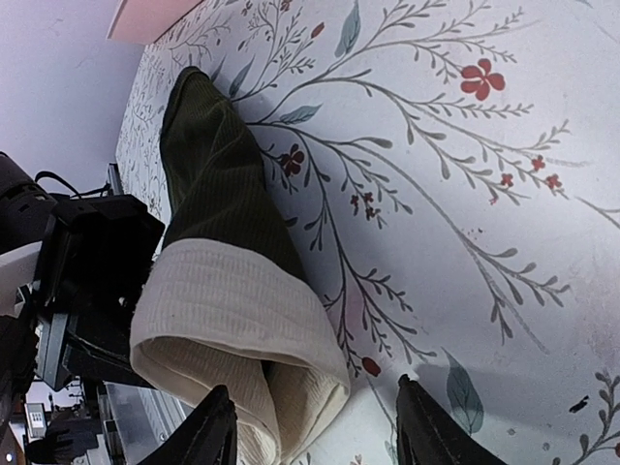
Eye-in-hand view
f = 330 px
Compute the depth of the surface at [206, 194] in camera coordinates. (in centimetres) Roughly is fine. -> approx. 12 centimetres
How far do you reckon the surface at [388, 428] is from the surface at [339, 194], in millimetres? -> approx. 87 millimetres
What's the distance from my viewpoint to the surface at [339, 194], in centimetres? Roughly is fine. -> approx. 12 centimetres
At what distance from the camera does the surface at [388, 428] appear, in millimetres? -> approx. 98 millimetres
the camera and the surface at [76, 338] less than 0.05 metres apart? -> nope
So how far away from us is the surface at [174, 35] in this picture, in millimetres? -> approx. 352 millimetres
